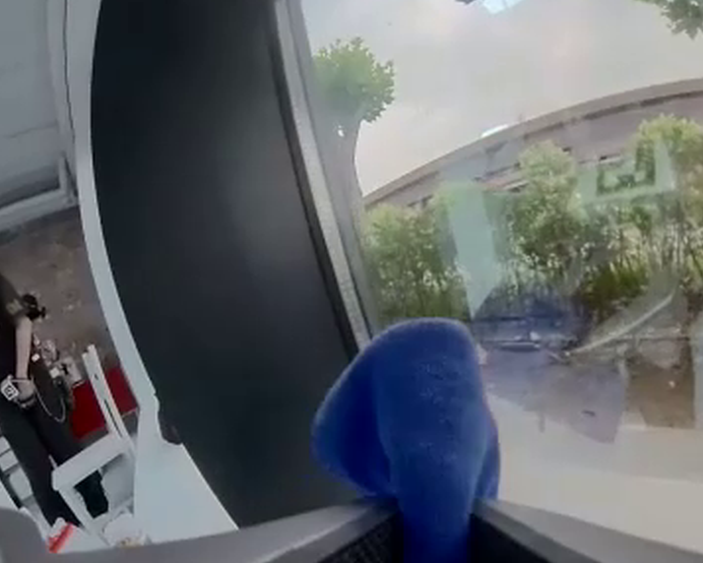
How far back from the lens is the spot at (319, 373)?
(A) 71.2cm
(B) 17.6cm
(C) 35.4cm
B
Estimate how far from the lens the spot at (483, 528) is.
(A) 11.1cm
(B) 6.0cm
B
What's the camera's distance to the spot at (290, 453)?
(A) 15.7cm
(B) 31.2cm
A
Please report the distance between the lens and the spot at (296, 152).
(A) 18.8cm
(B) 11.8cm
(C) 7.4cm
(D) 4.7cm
A
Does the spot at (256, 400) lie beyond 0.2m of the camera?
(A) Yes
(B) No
B
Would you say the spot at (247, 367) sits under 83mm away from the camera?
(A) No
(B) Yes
A
